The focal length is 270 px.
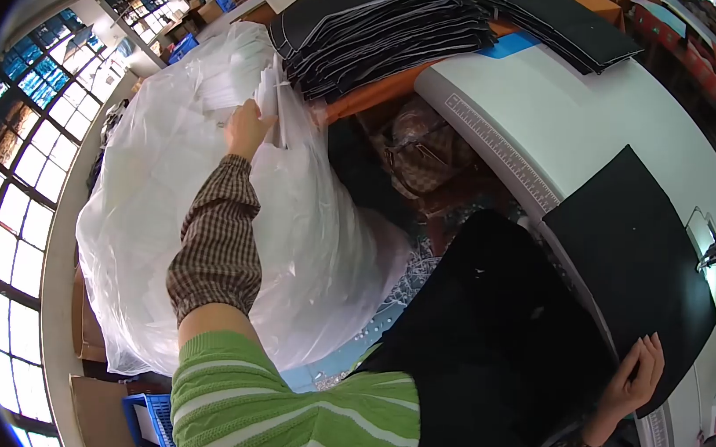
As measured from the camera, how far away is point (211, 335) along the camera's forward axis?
0.203m

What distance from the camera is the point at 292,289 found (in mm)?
399

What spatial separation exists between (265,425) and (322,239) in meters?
0.333

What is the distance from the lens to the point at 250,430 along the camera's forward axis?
123 mm

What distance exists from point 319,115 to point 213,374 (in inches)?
16.87

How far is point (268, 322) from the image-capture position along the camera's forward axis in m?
0.397

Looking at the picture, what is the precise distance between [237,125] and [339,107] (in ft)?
0.602

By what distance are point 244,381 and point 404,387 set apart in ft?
0.514

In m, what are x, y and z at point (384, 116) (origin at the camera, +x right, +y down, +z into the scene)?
(0.064, -0.274, 0.650)

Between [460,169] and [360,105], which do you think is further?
[460,169]

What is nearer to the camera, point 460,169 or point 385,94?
point 385,94

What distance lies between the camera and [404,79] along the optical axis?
44.3 cm

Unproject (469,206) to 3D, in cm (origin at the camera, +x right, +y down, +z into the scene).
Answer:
(46.0, -7.0, 105.2)

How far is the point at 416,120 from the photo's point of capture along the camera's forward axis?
55.8 cm

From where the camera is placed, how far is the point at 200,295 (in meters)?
0.247

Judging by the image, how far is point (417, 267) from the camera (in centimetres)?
106.3

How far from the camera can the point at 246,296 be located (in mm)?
311

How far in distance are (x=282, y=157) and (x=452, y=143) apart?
1.233ft

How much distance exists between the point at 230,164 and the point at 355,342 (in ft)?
2.996

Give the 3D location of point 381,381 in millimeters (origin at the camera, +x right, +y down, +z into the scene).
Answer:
(23, 169, 252)

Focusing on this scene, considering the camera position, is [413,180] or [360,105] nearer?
[360,105]
